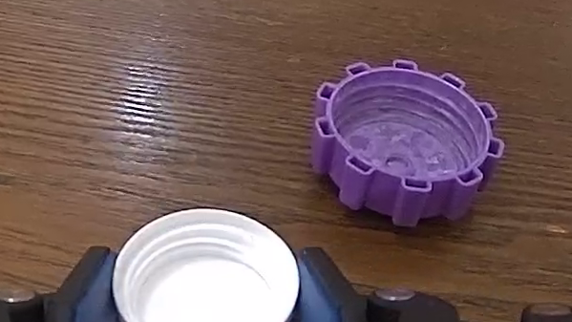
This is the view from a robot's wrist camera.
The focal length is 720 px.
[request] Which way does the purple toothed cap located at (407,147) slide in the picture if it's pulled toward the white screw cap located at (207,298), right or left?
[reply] left
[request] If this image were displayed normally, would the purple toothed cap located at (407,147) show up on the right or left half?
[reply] right
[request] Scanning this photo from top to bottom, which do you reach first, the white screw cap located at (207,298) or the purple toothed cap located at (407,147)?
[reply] the purple toothed cap
